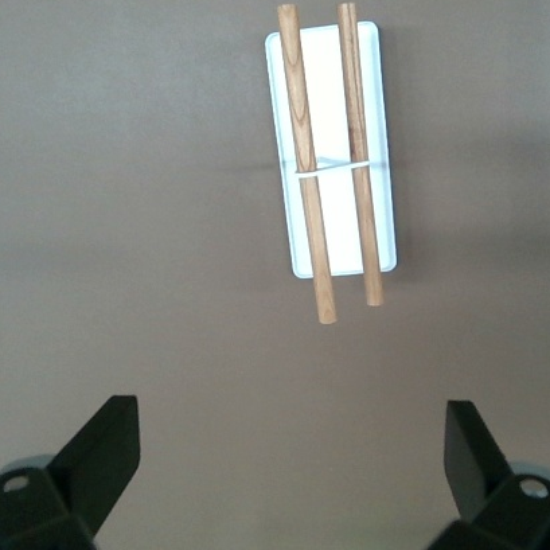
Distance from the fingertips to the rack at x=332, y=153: 37.5cm.
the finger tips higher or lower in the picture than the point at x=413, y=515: Higher.
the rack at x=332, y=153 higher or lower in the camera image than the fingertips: Higher.
